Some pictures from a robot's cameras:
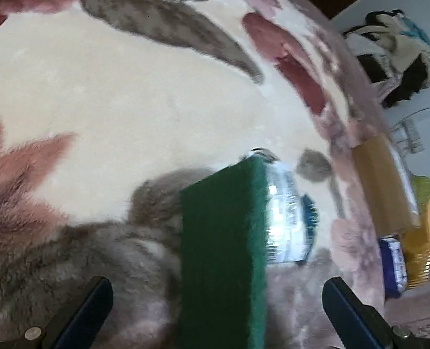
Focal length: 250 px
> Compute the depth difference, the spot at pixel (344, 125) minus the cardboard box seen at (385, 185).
0.08 m
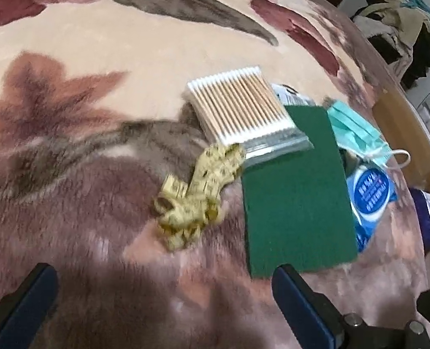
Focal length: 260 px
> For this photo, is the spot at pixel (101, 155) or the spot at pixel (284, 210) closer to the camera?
The spot at pixel (101, 155)
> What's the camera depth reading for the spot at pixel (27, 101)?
0.17 m
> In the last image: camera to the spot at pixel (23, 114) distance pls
0.16 m
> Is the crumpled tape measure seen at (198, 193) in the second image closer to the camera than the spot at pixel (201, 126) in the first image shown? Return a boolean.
True
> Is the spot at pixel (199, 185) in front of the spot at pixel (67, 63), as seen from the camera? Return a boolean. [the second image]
True
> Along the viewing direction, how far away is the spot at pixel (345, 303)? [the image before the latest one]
0.08 m
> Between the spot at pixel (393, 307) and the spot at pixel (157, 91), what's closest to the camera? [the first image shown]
The spot at pixel (157, 91)
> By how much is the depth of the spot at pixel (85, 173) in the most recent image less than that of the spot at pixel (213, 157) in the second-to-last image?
0.07 m
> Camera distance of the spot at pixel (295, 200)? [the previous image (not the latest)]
0.22 m
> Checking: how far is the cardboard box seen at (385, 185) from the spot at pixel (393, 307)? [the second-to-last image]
0.21 m
